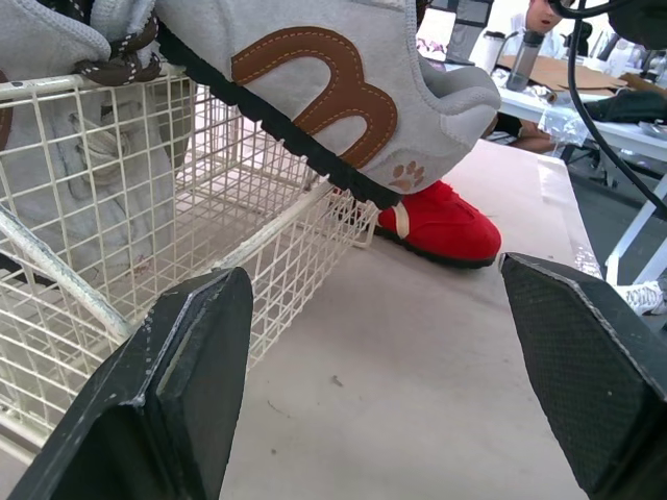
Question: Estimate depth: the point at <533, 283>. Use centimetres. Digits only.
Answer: 8.7

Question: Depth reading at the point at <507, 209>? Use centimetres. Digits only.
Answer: 46.9

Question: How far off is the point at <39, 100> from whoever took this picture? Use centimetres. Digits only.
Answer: 11.8

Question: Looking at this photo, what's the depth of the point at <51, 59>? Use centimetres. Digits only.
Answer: 11.6

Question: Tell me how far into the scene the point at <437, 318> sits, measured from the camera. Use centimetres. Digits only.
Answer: 28.4

